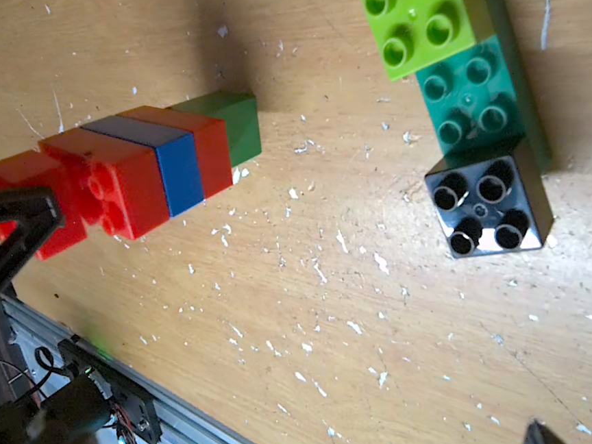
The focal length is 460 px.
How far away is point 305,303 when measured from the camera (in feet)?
0.94

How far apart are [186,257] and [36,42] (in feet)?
0.70

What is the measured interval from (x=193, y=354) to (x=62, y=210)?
256 mm

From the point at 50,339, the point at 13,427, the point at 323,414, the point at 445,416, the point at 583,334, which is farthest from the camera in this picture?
the point at 50,339

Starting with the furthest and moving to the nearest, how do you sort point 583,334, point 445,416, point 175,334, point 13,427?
point 13,427 > point 175,334 > point 445,416 > point 583,334

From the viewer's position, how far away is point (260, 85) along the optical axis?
0.24m

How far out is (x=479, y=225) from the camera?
0.15 m

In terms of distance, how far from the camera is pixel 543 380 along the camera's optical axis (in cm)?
20.6

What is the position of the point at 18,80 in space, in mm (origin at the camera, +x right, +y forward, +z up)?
(-259, 425, 124)

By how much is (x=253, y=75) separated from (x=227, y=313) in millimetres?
177

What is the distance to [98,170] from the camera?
0.606ft

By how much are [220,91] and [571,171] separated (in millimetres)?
180

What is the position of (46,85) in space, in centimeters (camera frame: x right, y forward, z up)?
(-21.6, 39.4, 11.1)

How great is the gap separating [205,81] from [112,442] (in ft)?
1.71

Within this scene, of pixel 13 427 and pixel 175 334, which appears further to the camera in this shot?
pixel 13 427

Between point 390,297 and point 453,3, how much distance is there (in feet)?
0.48

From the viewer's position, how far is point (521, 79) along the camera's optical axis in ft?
0.51

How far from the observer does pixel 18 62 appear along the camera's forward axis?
1.348 ft

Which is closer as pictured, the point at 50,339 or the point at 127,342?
the point at 127,342

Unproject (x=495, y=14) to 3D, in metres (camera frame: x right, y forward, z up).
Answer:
(0.067, 0.149, 0.065)

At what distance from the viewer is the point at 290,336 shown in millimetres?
310

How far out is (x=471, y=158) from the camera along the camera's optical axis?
0.498 ft

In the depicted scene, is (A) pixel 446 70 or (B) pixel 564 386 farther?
(B) pixel 564 386
